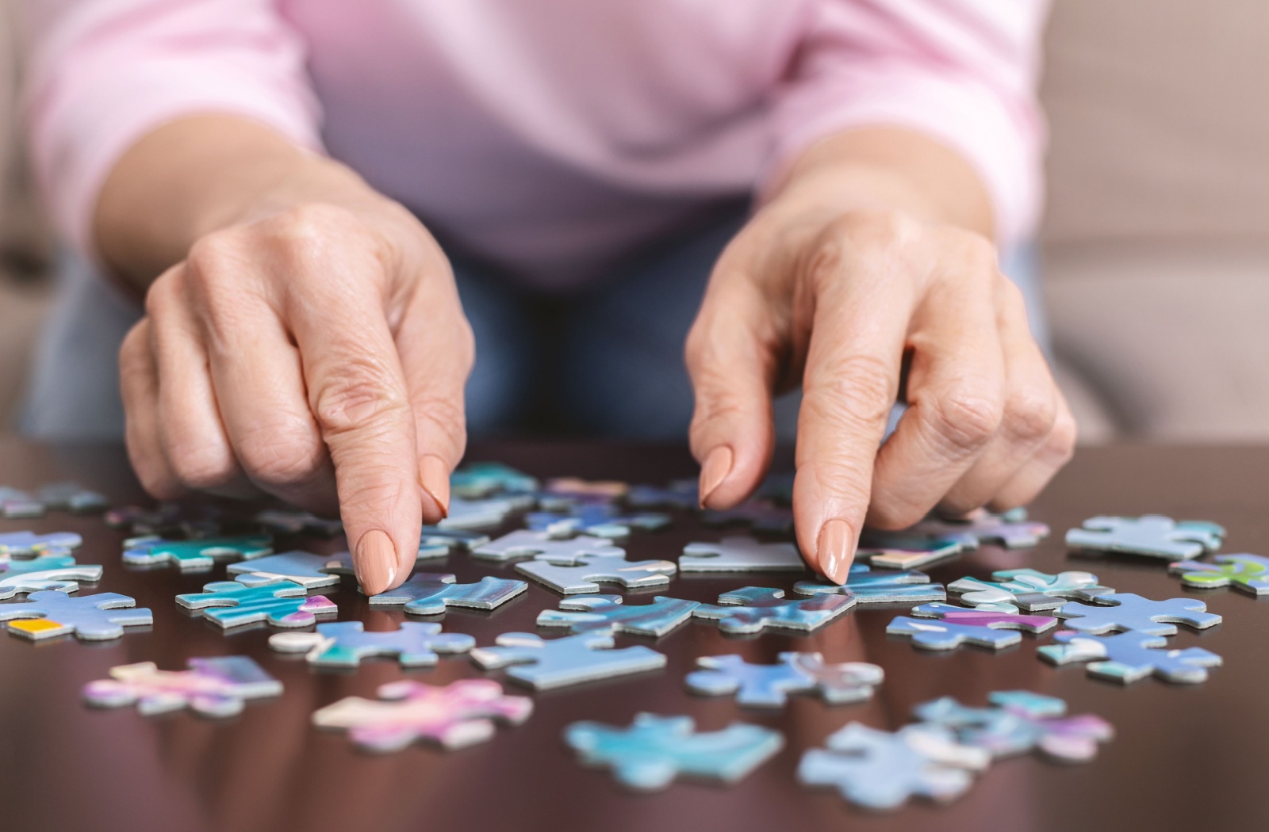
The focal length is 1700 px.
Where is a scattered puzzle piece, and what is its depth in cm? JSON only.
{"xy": [424, 714], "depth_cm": 31.0}
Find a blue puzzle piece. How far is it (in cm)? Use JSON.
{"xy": [672, 749], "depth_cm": 29.5}
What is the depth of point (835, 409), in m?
0.432
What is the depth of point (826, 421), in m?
0.430
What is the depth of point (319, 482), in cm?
44.2
